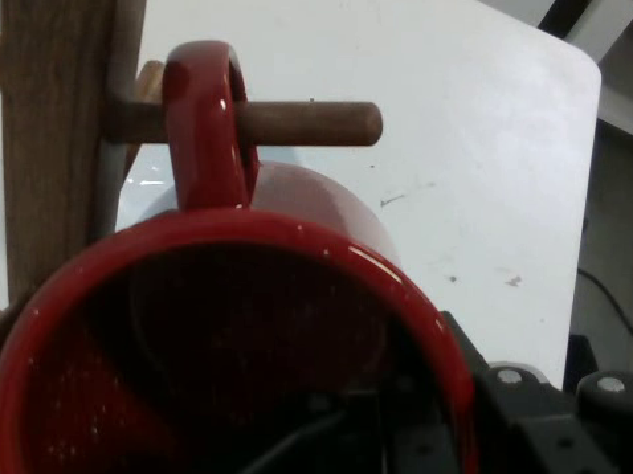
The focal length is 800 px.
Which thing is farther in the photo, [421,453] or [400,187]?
[400,187]

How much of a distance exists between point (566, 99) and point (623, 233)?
0.851 meters

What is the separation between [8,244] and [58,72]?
0.067 metres

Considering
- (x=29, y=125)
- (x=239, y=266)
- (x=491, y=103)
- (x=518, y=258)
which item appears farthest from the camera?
(x=491, y=103)

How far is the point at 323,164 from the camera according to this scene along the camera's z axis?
1.852 feet

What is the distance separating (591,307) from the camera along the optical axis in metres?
1.338

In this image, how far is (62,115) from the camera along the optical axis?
0.171 m

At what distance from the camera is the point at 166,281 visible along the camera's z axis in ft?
0.673

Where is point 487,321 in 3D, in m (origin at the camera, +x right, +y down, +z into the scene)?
(0.113, 0.056, 0.532)

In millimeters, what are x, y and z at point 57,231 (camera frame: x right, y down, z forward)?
(-65, -1, 199)

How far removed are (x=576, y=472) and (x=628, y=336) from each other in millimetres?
1311

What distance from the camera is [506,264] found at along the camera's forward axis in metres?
0.566

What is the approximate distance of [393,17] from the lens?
68.0 cm

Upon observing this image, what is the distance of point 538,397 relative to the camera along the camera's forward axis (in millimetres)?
141

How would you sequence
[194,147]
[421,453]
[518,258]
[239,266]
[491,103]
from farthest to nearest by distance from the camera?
[491,103], [518,258], [239,266], [194,147], [421,453]

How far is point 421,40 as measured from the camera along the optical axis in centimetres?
67.5

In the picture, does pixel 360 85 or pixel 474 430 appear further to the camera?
pixel 360 85

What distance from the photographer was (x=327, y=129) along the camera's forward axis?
0.164 metres

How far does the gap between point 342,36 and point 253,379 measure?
0.477m

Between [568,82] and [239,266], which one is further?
[568,82]

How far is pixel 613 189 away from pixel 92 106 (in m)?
1.480

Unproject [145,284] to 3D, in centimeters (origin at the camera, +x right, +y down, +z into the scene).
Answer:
(-4.4, 1.2, 20.5)

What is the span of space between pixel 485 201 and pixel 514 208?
23 millimetres
